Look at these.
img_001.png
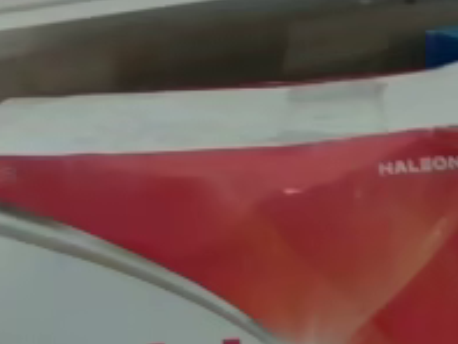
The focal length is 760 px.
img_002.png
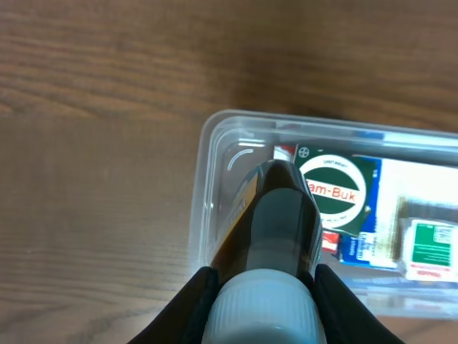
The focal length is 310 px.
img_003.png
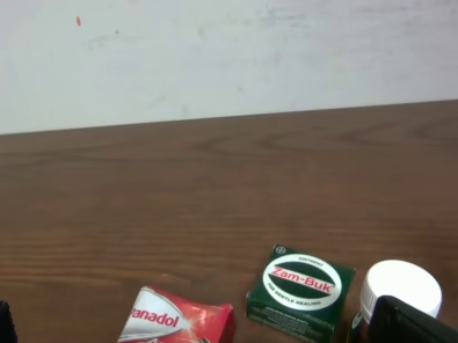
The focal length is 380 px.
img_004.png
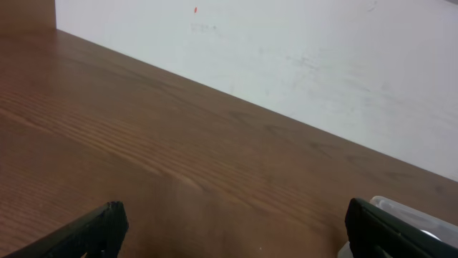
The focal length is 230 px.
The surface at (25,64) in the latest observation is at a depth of 436 millimeters.
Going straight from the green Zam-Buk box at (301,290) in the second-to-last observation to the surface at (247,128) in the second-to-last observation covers 337 millimeters.
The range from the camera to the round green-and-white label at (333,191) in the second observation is 224 millimeters.
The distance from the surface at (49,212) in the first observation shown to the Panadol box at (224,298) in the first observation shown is 18 millimeters.
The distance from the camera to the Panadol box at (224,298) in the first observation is 73 millimeters.
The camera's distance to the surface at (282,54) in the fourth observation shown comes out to 559 millimeters.
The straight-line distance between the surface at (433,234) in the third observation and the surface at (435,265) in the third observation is 39 millimeters.
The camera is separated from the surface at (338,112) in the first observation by 78 millimeters.
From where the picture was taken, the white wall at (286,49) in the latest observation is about 553 millimeters away.
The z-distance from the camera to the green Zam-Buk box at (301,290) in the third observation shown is 276 millimeters.
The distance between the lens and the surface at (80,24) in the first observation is 121 millimeters.
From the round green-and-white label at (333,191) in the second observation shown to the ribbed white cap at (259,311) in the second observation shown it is 171 millimeters.
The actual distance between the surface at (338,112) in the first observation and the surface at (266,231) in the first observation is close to 16 millimeters.
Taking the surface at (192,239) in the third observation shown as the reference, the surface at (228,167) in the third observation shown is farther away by 119 millimeters.
